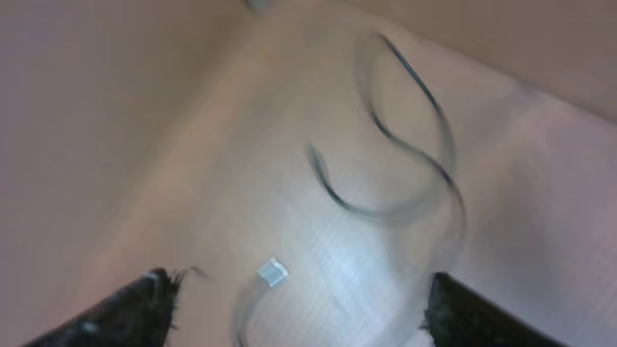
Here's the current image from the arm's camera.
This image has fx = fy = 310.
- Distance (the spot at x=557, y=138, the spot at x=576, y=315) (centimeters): 18.3
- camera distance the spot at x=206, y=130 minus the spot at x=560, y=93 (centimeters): 13.7
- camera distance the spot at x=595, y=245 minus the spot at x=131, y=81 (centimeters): -7.1
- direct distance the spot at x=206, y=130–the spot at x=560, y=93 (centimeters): 44.2
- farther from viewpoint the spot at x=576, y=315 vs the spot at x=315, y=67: spot at x=315, y=67
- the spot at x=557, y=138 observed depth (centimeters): 34.0
